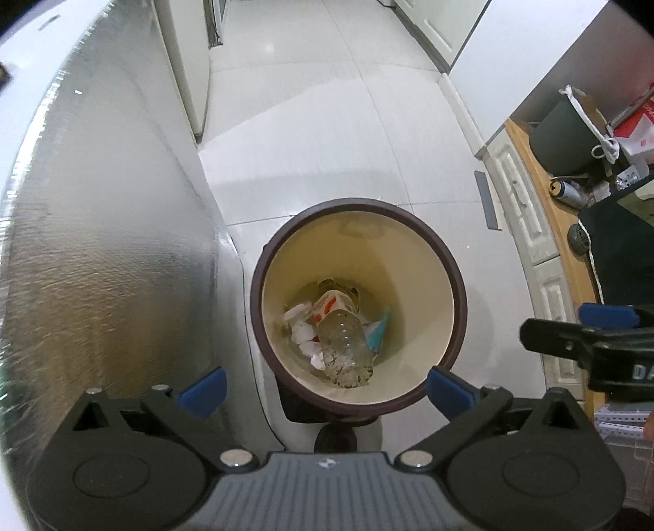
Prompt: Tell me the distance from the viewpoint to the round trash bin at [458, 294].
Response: 34.6 cm.

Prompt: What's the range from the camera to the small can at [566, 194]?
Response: 70.0 cm.

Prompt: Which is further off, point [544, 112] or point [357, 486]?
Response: Point [544, 112].

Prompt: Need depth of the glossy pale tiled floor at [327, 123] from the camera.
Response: 99.2 cm.

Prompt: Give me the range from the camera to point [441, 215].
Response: 97.1 cm.

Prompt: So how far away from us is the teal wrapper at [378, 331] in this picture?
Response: 52.2 cm.

